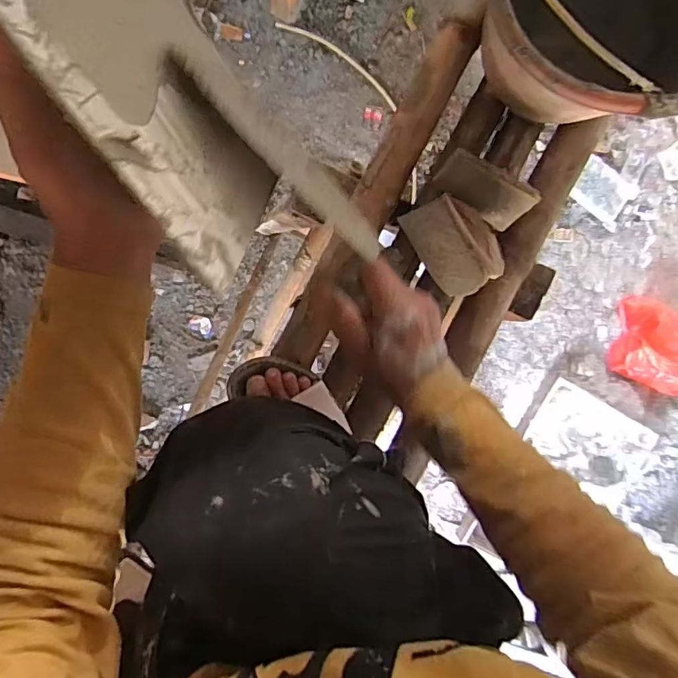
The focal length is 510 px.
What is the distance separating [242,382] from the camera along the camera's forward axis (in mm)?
630

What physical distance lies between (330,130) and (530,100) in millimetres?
1871

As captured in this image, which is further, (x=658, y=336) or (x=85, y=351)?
(x=658, y=336)

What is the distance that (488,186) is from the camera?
1.959 feet

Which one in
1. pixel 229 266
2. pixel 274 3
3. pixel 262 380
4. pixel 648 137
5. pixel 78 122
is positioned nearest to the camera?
pixel 78 122

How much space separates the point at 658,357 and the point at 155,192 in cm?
268.2

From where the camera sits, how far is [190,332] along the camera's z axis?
91.88 inches

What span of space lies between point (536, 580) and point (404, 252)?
402mm

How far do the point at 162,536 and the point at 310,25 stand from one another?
2388mm

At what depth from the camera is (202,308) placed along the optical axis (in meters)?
2.322

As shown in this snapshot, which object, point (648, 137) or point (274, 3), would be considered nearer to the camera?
point (274, 3)

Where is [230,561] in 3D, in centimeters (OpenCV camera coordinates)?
(-5.6, 11.0, 26.9)

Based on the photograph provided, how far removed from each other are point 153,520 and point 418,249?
17.71 inches

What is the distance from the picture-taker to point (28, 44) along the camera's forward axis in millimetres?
159

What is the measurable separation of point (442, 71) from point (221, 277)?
1.645 feet

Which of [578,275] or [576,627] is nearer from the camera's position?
[576,627]

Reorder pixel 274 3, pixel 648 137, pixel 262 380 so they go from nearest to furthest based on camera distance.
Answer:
pixel 262 380 → pixel 274 3 → pixel 648 137

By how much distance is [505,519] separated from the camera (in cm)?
37.4

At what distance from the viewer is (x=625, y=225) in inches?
96.72

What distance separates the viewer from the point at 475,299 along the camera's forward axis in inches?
26.61

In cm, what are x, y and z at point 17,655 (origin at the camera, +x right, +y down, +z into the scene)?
(-14.8, 14.2, 24.1)

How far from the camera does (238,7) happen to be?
204.9 centimetres

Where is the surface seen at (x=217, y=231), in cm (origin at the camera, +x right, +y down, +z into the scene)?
(-6.0, -5.3, 23.9)
